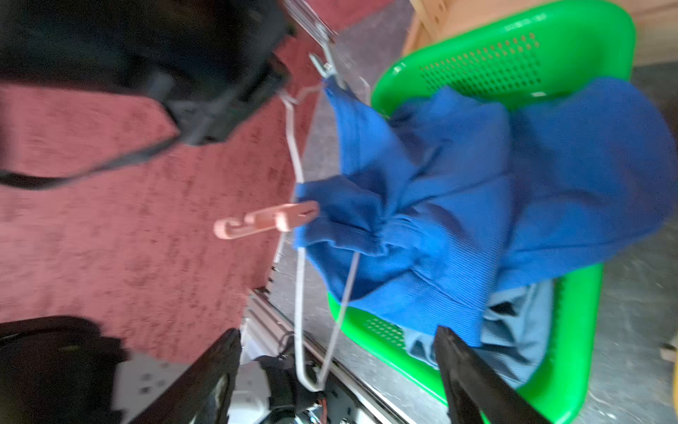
- camera-to-spot at 325,386 distance (mm): 412
- distance the spot at 323,269 to the spot at 591,188 (mm): 223
- lens-to-spot at 234,64 distance (mm): 131
- farthest of the spot at 201,176 and the spot at 442,82: spot at 201,176
